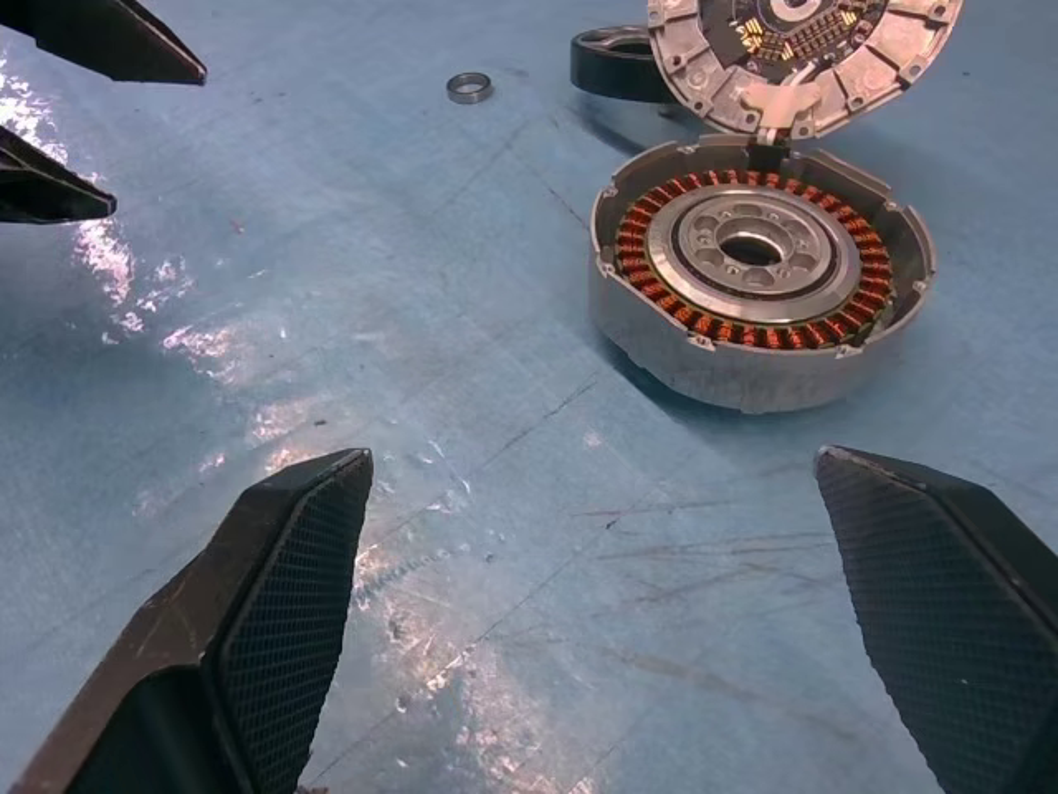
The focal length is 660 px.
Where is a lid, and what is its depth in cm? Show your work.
Location: (772, 70)
Endpoints: (662, 71), (924, 71)
Size in the image = 924 - 662 = 262 px
True size: about 8.0 cm
Distance from the camera = focal length * true size / size in the image = 660 * 8.0 / 262 = 20.2 cm
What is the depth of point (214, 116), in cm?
29.0
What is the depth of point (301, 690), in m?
0.075
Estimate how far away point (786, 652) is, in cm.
15.2
